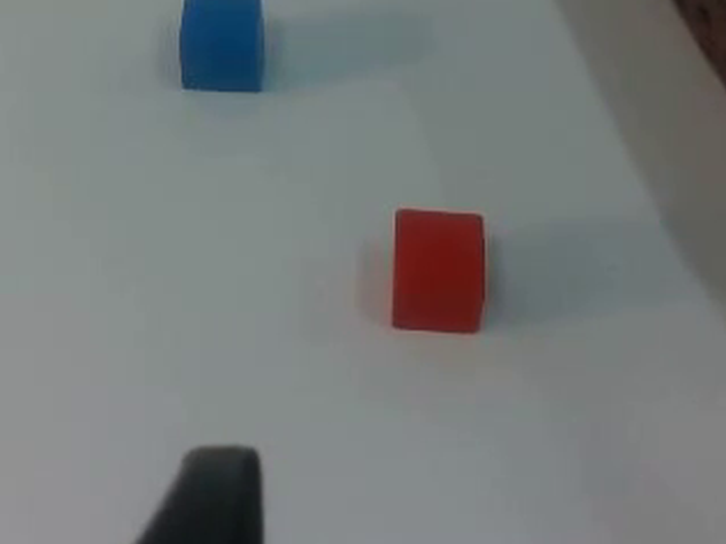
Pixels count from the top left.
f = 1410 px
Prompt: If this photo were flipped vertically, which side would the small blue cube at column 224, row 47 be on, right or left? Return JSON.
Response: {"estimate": "left"}

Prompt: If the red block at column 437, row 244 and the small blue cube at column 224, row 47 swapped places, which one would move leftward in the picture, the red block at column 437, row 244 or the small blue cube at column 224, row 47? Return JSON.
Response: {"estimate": "the red block"}

